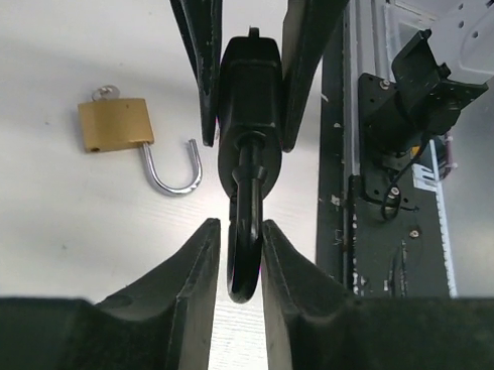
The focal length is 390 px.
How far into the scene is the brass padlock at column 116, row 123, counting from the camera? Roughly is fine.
39 centimeters.
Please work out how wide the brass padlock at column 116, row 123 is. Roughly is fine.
7 centimeters.
